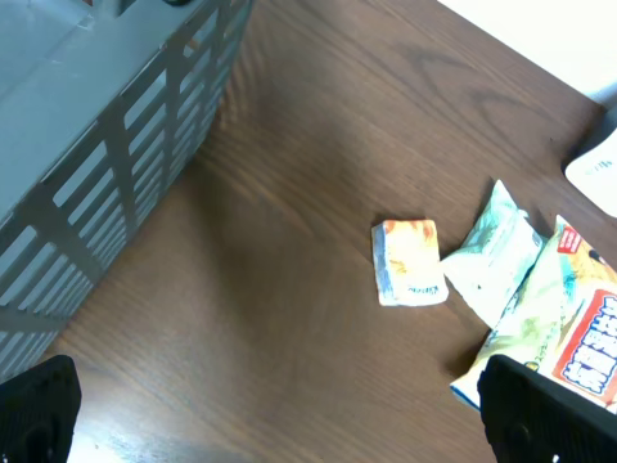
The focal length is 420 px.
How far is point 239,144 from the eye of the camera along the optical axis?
15.16 inches

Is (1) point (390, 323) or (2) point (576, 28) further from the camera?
(2) point (576, 28)

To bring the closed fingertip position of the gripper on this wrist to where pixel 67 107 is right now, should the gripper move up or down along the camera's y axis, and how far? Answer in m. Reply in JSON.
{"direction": "up", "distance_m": 0.060}

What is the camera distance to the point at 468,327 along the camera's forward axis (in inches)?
15.81

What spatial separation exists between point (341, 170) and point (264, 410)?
22.7cm

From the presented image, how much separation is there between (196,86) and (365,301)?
246 mm

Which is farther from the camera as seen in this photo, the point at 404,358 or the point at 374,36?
the point at 374,36

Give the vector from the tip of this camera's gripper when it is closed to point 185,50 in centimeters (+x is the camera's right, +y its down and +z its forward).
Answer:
(-3.8, -10.3, 6.1)

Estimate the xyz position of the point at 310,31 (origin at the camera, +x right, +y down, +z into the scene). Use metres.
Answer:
(0.001, -0.214, 0.447)

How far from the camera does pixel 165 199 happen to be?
13.80 inches

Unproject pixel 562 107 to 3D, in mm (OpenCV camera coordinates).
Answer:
(303, -149, 523)

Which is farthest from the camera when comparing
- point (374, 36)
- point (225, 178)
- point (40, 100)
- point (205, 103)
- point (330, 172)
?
point (374, 36)

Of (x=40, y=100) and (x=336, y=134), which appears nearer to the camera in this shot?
(x=40, y=100)

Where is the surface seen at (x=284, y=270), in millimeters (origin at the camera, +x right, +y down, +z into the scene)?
(-22, 34, 364)

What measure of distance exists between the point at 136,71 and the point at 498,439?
0.360 ft

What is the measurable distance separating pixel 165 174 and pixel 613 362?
38.1cm

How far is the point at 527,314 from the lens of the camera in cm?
39.0

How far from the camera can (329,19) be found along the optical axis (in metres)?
0.459

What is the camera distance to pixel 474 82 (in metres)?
0.493

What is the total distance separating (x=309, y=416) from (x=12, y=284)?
10.43 inches

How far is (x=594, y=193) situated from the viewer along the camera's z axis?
1.584 feet

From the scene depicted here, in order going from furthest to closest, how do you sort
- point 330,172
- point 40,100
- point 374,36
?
point 374,36 → point 330,172 → point 40,100

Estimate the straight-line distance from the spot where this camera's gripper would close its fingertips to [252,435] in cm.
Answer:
26.0

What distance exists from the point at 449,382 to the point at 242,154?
277 millimetres

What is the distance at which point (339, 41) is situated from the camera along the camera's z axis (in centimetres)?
45.4

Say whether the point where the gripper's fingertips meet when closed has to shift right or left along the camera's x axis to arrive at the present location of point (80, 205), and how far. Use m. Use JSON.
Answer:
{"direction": "left", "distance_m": 0.073}

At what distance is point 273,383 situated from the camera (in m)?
0.335
